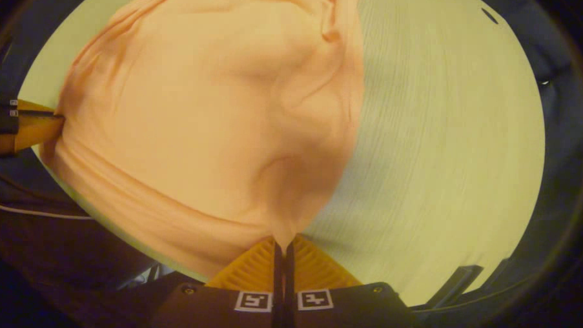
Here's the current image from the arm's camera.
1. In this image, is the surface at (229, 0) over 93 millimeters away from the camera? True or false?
true
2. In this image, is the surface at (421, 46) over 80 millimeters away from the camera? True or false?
true
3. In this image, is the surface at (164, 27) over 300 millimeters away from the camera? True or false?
false
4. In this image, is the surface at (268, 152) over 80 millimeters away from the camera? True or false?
true
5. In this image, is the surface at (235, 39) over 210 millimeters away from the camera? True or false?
false
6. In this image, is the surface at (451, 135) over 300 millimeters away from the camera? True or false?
false
